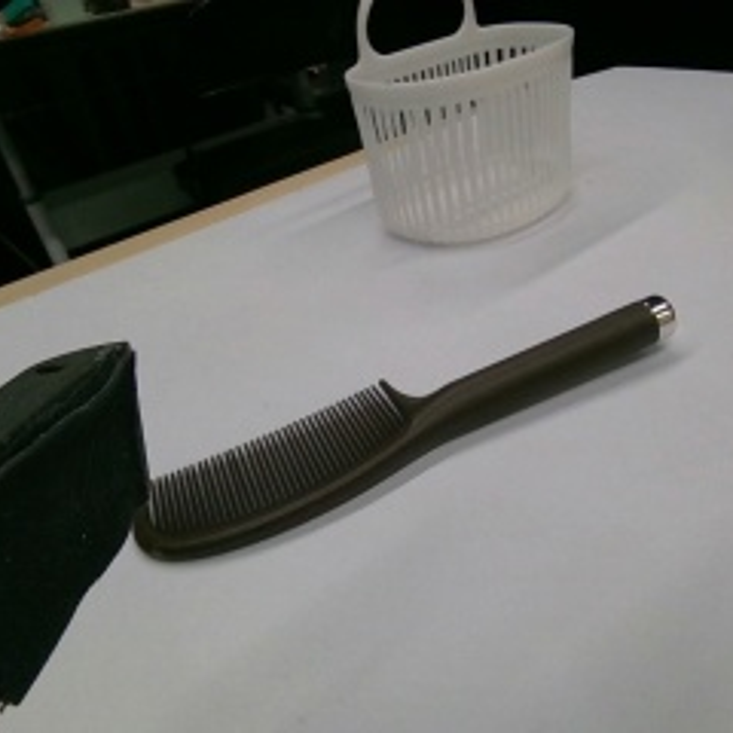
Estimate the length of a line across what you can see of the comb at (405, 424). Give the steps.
Real size: about 21.9 cm
Edge pixels: (137, 540), (673, 309)
Size in pixels = sqrt((673 - 137)^2 + (540 - 309)^2) = 584 px
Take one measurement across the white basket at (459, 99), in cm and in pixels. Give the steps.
Real size: about 12.0 cm
Edge pixels: (357, 120), (568, 124)
Size in pixels = sqrt((568 - 357)^2 + (124 - 120)^2) = 211 px
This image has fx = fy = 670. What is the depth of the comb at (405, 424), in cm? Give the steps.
Depth = focal length * real size / size in pixels = 670 * 21.9 / 584 = 25.1 cm
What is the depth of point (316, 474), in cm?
23.3
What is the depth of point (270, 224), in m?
0.461
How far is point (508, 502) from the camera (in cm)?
22.0
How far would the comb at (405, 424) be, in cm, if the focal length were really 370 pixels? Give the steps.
Depth = focal length * real size / size in pixels = 370 * 21.9 / 584 = 13.9 cm
